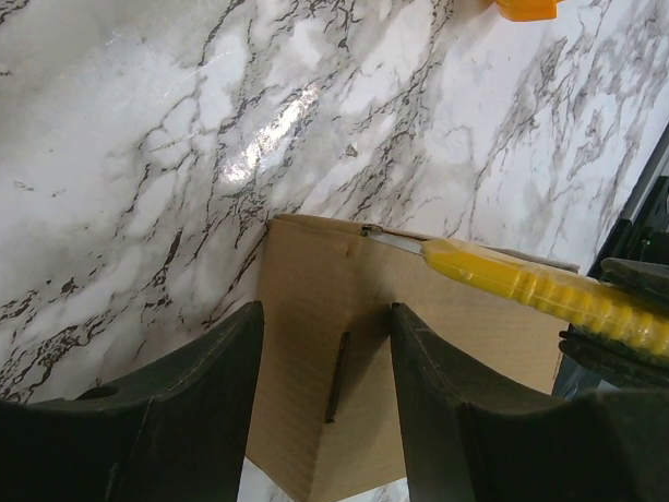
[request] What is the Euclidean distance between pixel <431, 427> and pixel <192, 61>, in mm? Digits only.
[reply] 129
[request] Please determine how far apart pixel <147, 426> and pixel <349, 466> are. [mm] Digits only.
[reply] 103
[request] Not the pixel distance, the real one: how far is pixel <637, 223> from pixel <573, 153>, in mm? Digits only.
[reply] 195
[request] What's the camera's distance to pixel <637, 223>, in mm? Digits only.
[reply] 453
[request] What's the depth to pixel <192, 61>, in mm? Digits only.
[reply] 139
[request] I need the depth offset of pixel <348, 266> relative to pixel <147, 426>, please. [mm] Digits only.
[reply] 73
